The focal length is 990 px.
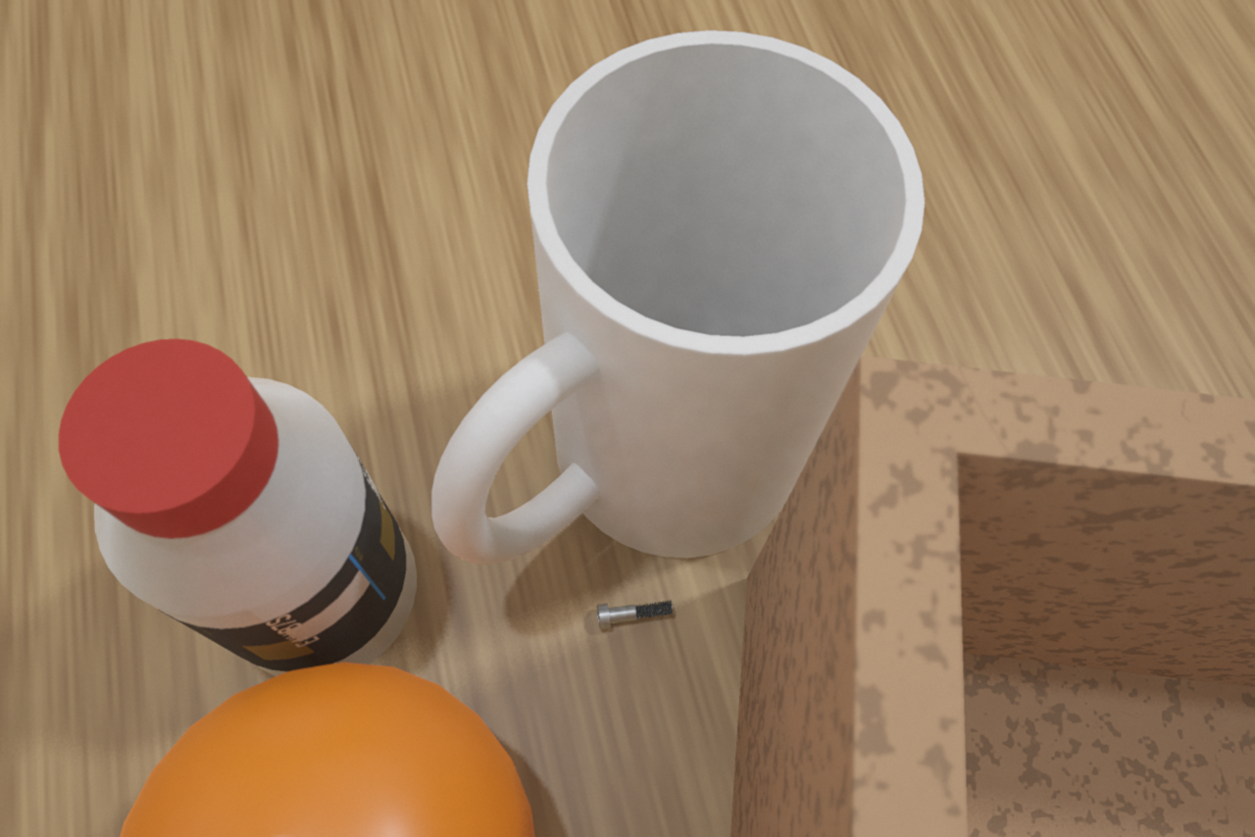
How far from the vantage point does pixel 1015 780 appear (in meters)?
0.229

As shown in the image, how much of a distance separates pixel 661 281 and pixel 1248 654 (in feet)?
0.510

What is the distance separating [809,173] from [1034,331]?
0.119 m

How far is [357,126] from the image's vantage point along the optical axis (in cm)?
30.6

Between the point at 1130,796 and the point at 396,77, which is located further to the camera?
the point at 396,77

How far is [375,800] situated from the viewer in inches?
6.42

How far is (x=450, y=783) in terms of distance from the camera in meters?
0.171

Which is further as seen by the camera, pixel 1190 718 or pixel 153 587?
pixel 1190 718

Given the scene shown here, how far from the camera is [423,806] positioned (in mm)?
166

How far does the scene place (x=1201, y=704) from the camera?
237 mm

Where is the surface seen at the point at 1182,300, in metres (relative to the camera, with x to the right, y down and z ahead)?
(0.162, -0.034, 0.288)

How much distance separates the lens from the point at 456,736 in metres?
0.180

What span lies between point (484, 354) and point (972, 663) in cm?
15.0

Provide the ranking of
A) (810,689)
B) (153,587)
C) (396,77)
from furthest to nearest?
(396,77) > (153,587) > (810,689)

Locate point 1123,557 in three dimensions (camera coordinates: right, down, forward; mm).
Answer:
(83, 23, 166)

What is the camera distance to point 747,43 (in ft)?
0.582

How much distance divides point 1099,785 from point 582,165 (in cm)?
18.3

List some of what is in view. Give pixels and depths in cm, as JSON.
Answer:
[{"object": "bolt", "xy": [631, 613], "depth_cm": 24.1}]
